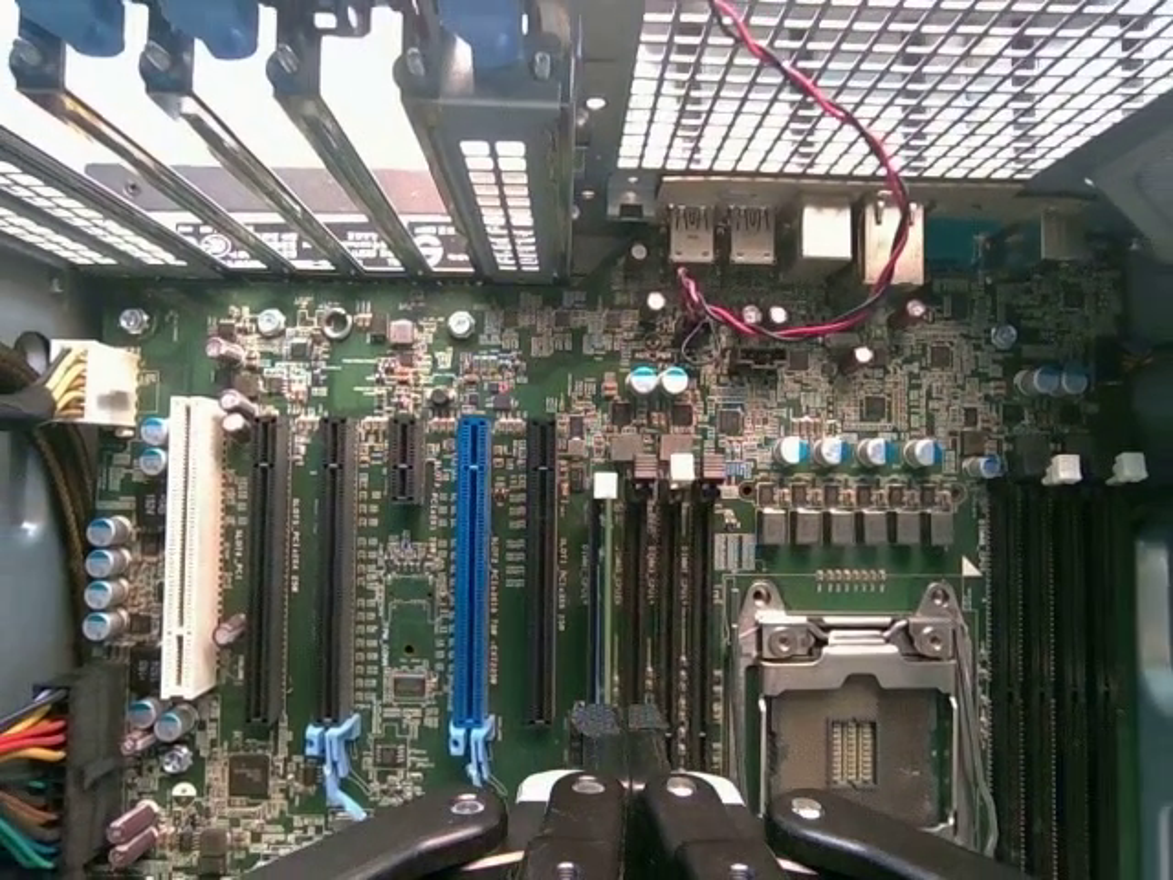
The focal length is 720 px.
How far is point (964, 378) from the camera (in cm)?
22.8
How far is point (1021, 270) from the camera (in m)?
0.221
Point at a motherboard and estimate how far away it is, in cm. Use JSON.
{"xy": [446, 517], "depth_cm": 22.2}
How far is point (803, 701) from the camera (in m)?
0.219
